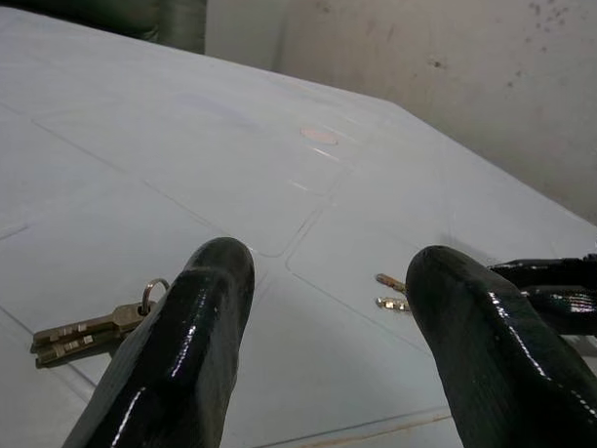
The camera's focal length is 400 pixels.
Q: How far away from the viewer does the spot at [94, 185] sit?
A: 24.3 cm
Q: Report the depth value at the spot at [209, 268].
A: 8.2 cm
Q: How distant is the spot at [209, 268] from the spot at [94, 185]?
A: 19.5 cm
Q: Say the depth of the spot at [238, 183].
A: 30.4 cm
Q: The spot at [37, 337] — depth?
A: 14.1 cm
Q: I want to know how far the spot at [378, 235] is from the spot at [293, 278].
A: 10.2 cm
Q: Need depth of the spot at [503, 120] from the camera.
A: 84.9 cm
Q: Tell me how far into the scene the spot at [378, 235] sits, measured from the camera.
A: 29.6 cm
